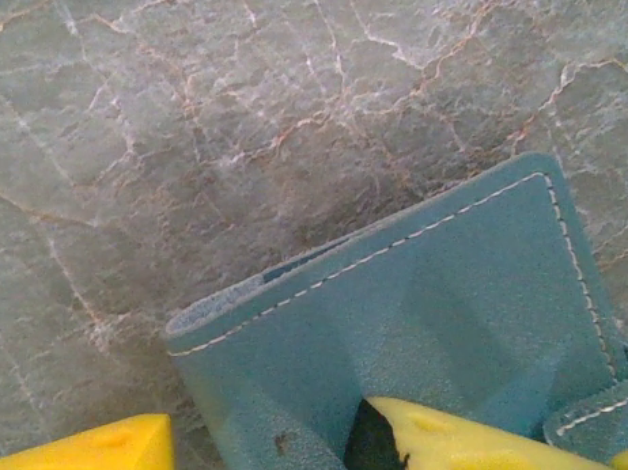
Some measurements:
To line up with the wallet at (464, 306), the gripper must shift right.
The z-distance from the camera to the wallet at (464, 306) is 4 inches.
